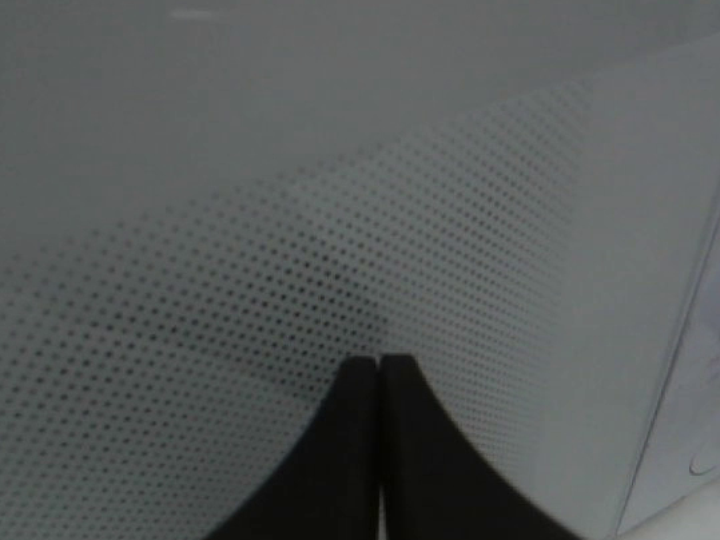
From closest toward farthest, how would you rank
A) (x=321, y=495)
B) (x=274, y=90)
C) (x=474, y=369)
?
(x=321, y=495)
(x=274, y=90)
(x=474, y=369)

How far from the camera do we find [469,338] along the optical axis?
0.483 ft

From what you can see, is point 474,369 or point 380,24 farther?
point 474,369

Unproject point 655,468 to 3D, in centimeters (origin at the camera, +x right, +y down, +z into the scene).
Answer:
(10.5, 7.1, 23.6)

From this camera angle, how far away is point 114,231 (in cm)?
9.8

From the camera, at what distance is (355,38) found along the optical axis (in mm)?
102

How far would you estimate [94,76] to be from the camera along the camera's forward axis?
3.46 inches

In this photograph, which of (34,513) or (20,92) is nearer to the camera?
(20,92)

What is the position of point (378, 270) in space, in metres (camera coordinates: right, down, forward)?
(0.004, 0.000, 0.125)

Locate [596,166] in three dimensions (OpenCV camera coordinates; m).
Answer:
(0.052, -0.023, 0.143)

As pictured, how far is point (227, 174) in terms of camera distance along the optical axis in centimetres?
10.2

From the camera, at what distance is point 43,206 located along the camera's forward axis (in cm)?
9.2

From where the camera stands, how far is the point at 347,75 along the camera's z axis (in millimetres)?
104

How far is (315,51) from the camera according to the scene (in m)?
0.100

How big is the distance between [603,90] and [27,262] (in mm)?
109

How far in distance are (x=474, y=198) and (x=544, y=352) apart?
56 mm

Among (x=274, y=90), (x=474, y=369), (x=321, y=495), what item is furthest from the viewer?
(x=474, y=369)

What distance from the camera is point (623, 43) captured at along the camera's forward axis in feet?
0.424

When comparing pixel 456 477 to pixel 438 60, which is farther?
pixel 438 60

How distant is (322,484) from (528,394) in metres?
0.103

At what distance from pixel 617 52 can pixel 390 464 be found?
3.65 inches

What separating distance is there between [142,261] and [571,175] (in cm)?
8.9

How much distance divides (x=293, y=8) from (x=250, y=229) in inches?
1.36
